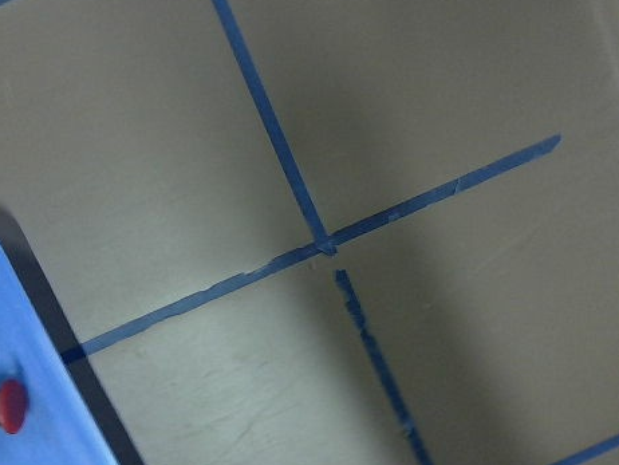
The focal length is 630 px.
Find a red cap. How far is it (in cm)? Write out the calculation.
Position in the image: (11, 397)
Edges: (4, 429), (16, 381)
Apparent span = √((16 − 4)² + (429 − 381)²) = 49 px
Real span ≈ 3.4 cm
Distance from the camera = focal length × real span / apparent span = 630 × 3.4 / 49 = 43.7 cm
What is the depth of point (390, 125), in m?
0.434
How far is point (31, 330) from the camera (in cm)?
42.7
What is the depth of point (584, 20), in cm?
42.6
